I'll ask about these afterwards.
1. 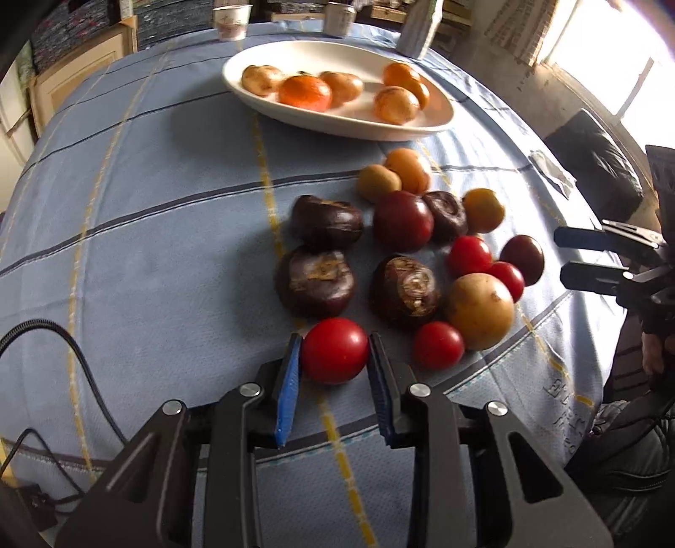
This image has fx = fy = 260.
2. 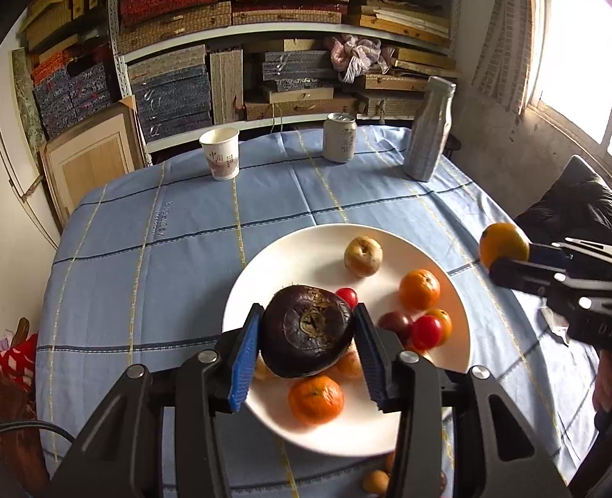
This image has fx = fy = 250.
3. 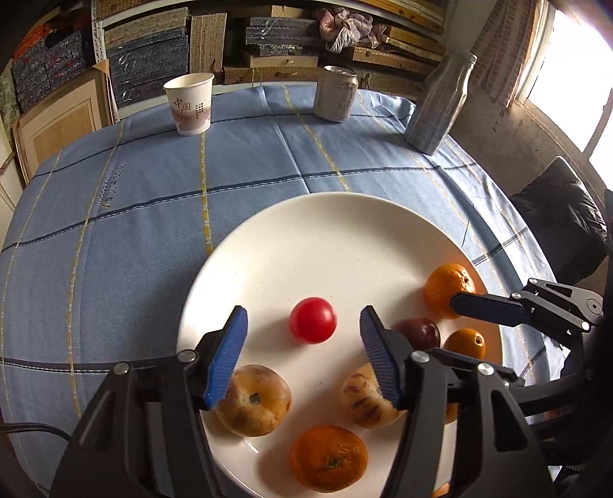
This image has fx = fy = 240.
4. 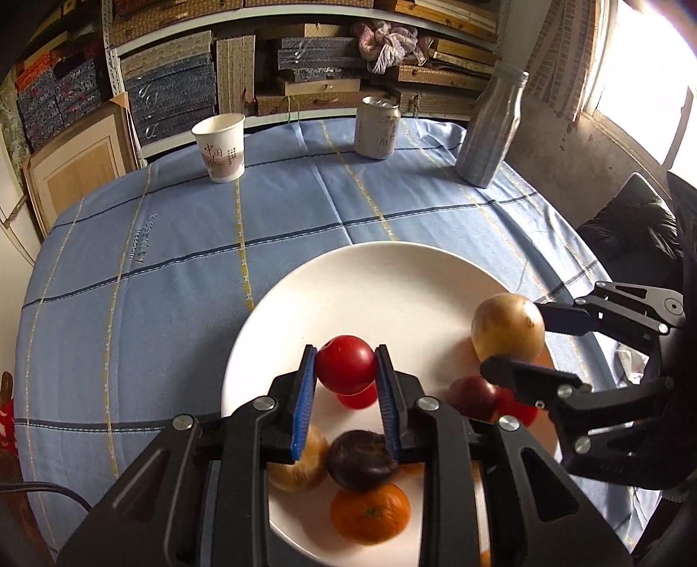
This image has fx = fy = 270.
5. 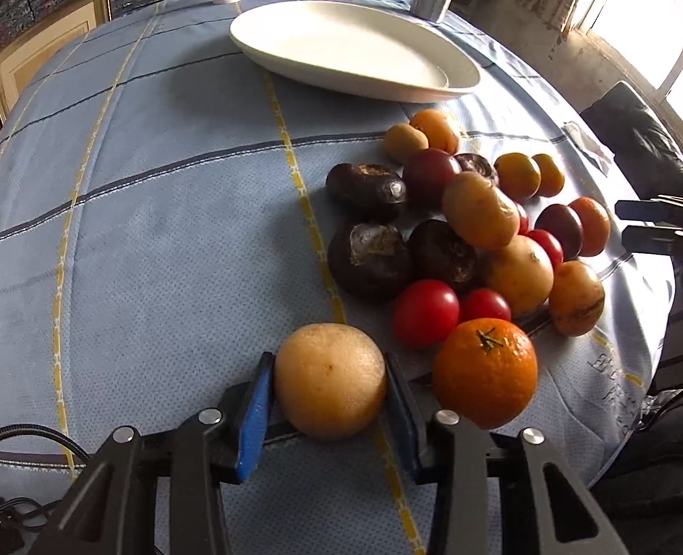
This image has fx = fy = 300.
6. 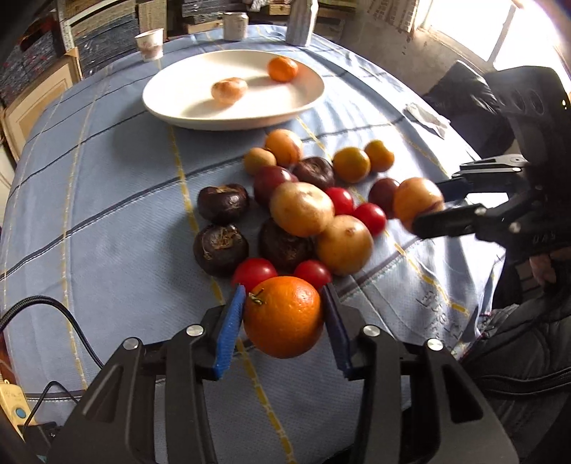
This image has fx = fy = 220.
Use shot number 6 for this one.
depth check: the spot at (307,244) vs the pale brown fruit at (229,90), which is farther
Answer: the pale brown fruit at (229,90)
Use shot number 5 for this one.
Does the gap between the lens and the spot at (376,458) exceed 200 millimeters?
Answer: nope
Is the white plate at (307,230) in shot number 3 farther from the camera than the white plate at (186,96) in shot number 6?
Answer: nope
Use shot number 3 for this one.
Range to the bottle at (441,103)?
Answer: around 273 millimeters
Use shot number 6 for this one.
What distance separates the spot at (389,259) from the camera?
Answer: around 175 millimeters
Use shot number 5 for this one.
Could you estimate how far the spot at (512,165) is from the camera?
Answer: around 178 millimeters
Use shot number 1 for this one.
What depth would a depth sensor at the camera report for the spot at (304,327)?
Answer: around 136 millimeters
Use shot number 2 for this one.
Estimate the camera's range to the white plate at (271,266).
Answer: around 274 millimeters
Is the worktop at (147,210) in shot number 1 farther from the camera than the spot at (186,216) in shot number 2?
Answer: nope
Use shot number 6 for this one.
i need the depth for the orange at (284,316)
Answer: around 96 millimeters
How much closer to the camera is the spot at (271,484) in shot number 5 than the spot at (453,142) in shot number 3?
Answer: 285 millimeters
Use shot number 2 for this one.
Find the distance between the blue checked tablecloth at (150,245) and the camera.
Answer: around 323 millimeters
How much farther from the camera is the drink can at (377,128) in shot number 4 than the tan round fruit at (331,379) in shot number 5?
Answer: 240 millimeters
